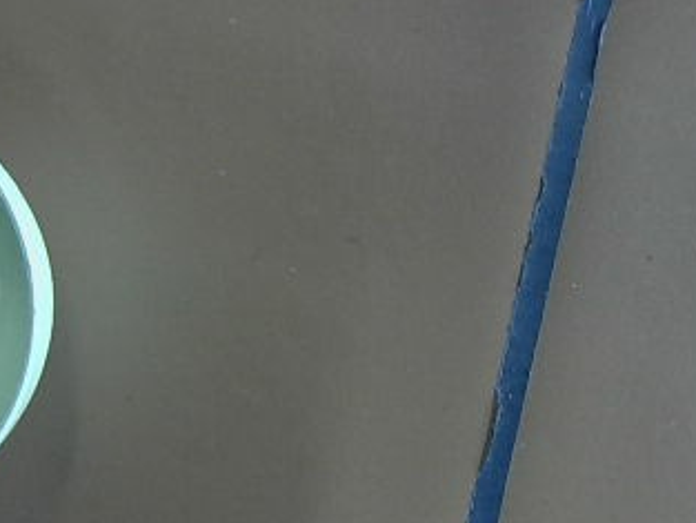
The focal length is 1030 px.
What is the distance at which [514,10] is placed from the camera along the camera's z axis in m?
0.34

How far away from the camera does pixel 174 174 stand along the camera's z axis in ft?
1.15

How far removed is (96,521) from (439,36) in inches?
7.88

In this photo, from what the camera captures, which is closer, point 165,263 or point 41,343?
point 41,343

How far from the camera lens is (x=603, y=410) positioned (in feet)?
1.10

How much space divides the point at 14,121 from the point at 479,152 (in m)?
0.16

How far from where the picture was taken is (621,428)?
336mm

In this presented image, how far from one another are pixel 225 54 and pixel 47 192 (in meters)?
0.08

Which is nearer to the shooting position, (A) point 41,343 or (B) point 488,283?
(A) point 41,343

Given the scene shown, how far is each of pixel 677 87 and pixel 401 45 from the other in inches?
3.59

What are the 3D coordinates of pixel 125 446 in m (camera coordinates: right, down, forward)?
(-0.075, 0.063, 0.353)

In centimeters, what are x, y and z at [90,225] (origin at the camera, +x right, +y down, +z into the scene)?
(-8.7, -1.2, 35.3)

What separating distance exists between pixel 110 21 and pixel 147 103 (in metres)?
0.03

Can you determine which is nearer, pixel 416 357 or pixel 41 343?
pixel 41 343

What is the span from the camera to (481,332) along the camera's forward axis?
1.115ft

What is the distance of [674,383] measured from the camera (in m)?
0.33

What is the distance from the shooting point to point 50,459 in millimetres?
356

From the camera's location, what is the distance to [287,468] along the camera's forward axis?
347 mm

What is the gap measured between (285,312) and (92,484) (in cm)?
8.9

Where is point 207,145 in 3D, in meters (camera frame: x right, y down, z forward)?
(-0.046, -0.038, 0.348)

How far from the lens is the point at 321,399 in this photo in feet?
1.13
